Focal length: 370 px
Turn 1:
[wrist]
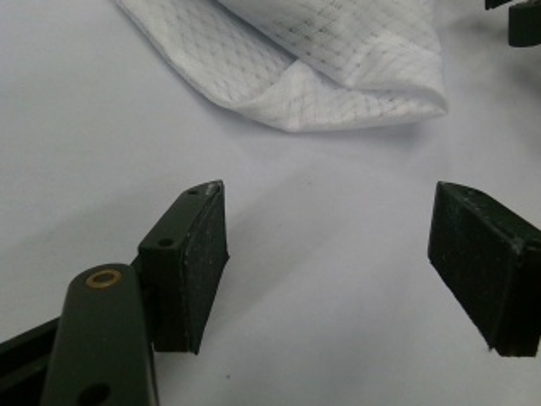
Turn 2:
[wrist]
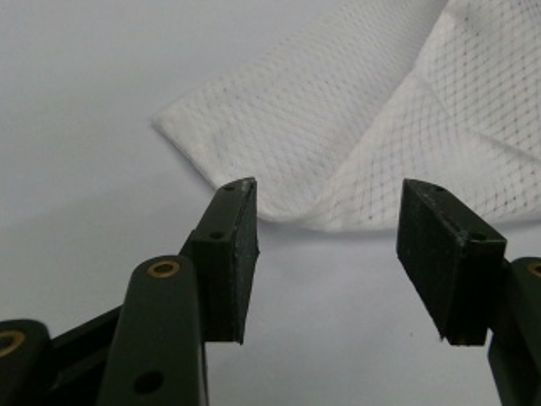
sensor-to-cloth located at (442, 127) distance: 21 centimetres.
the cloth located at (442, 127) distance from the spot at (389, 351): 13 centimetres.
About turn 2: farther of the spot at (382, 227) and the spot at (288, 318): The spot at (382, 227).
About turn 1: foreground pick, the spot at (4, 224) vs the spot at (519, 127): The spot at (4, 224).
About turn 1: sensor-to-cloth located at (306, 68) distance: 17 centimetres.
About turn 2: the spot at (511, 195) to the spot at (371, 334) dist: 12 centimetres.
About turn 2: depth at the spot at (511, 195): 20 centimetres.
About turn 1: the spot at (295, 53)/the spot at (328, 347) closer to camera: The spot at (328, 347).
